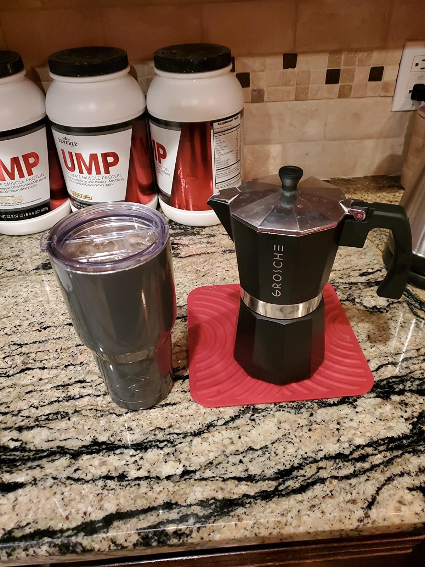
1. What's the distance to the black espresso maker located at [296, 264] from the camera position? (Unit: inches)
The black espresso maker located at [296, 264] sits about 22.0 inches away.
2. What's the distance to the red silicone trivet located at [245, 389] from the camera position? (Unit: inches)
The red silicone trivet located at [245, 389] sits about 25.0 inches away.
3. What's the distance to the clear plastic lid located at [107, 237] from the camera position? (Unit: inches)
The clear plastic lid located at [107, 237] sits about 21.9 inches away.
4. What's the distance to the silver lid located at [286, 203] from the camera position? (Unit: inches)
The silver lid located at [286, 203] sits about 21.7 inches away.
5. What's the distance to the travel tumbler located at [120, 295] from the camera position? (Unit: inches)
The travel tumbler located at [120, 295] sits about 20.2 inches away.
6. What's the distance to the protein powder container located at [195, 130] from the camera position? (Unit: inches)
The protein powder container located at [195, 130] sits about 30.8 inches away.
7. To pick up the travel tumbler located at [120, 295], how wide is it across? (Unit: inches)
About 3.7 inches, judging by the image.
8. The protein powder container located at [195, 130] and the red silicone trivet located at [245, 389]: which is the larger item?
The protein powder container is physically larger.
